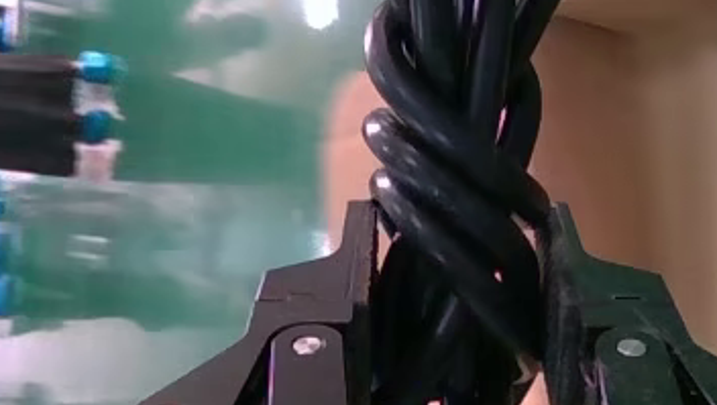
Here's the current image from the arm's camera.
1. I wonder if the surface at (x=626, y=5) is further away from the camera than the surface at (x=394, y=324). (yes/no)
Yes.
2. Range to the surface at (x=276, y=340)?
The depth is 12.1cm.
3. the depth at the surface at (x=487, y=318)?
The surface at (x=487, y=318) sits about 14.4cm away.
